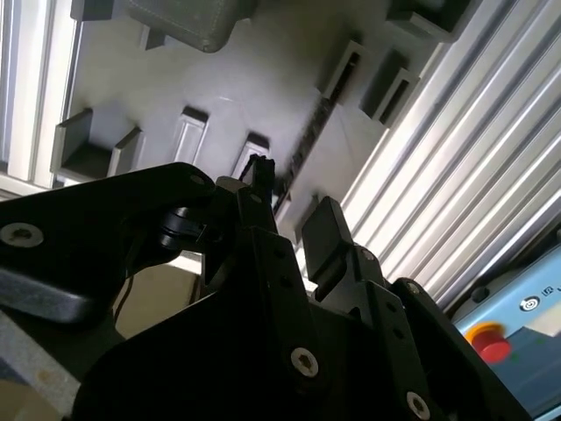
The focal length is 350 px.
point column 157, row 203 camera range	9.0 cm
point column 188, row 146 camera range	24.5 cm
point column 372, row 196 camera range	28.7 cm
point column 425, row 409 camera range	6.4 cm
point column 392, row 139 camera range	26.2 cm
